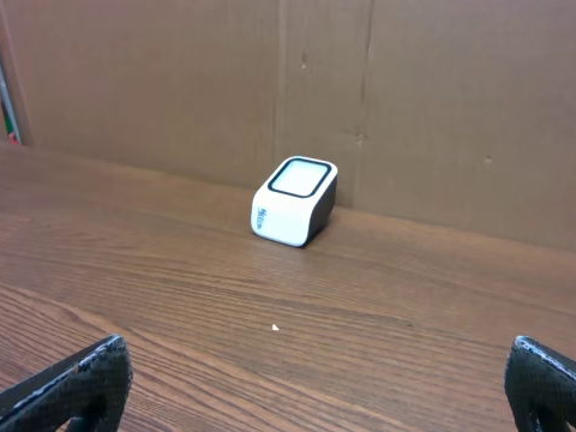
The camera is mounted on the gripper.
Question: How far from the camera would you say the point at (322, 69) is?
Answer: Approx. 59.9cm

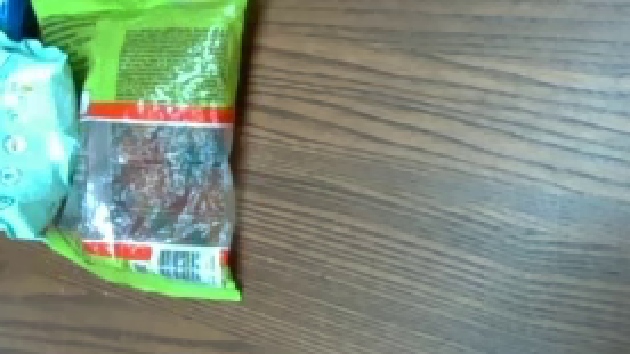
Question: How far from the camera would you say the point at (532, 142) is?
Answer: Approx. 33.3cm

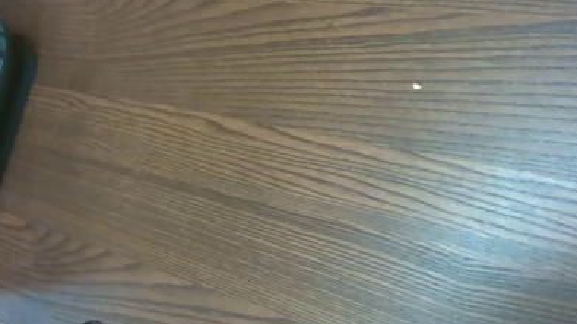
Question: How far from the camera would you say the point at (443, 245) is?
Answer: Approx. 35.7cm

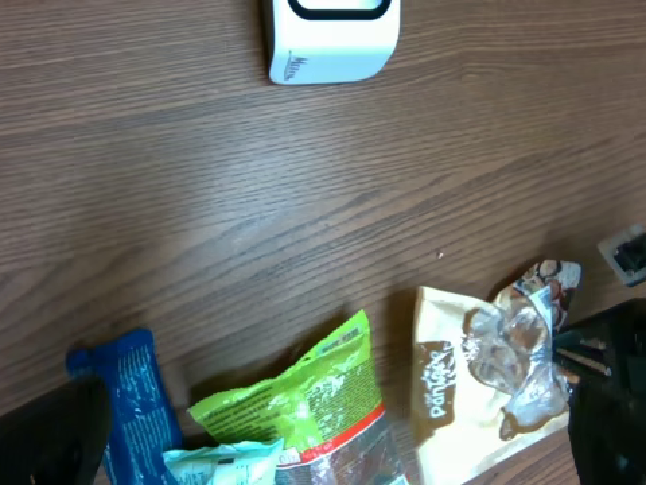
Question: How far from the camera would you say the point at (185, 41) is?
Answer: Approx. 32.5cm

